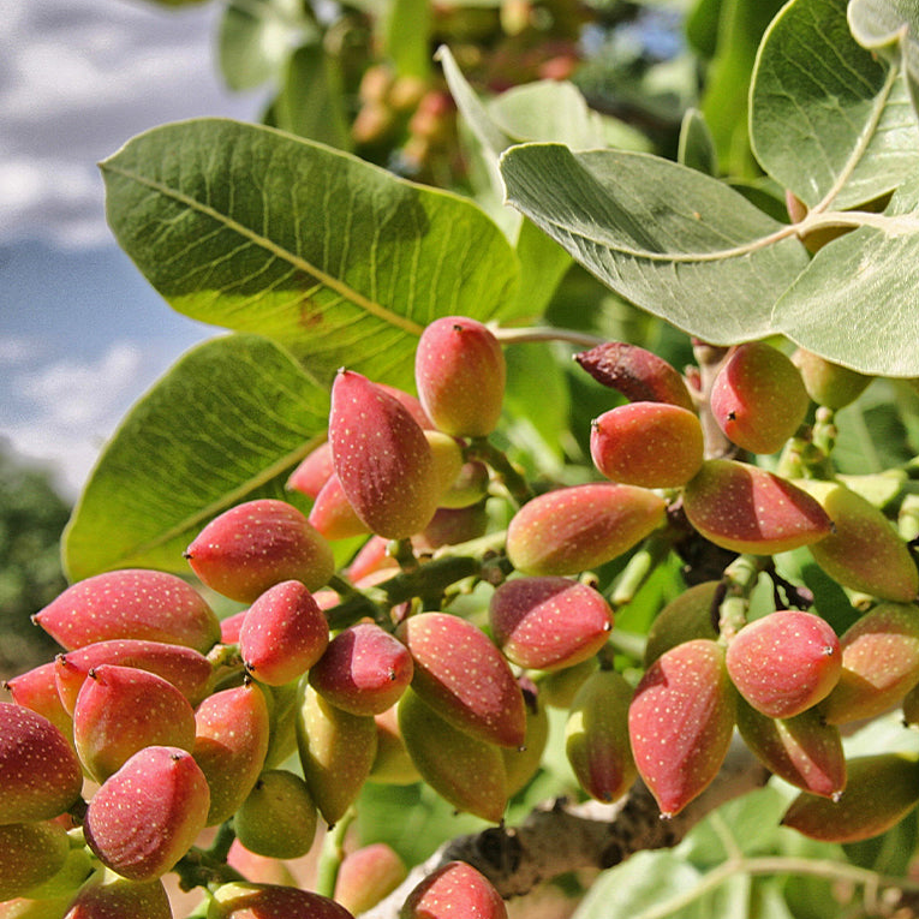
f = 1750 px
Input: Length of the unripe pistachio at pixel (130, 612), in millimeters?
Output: 22mm.
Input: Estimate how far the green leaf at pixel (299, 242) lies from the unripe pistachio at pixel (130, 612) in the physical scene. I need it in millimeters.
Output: 66mm.
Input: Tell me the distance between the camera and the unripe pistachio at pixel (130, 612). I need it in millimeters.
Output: 206mm.
